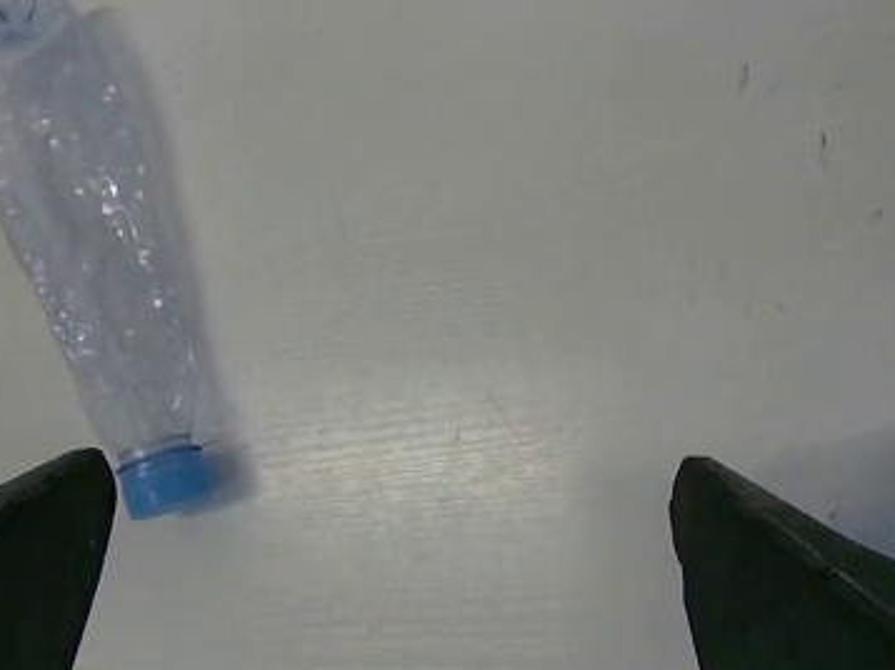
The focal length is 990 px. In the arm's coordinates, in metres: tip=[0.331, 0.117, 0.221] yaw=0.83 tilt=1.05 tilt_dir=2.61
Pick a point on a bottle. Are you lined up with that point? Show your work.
Bottle: at (61, 148)
Where the gripper would land, going straight down: (610, 486)
Gap right in the image ≈ -0.227 m
Gap up in the image ≈ 0.142 m
Image right, in the arm's axes = (cos(yaw), sin(yaw)) = (cos(0.83), sin(0.83)) = (0.675, 0.738)
Image up, in the arm's axes = (-sin(yaw), cos(yaw)) = (-0.738, 0.675)
Move = gap right × image right + gap up × image up = -0.227 × (0.675, 0.738) + 0.142 × (-0.738, 0.675) = (-0.258, -0.072) m
New position = tip + move = (0.331, 0.117) + (-0.258, -0.072) = (0.073, 0.045) m
Distance to move = √((-0.258)² + (-0.072)²) = 0.268 m
Lined up (within 0.02 m)? 0.268 ≥ 0.02, so no
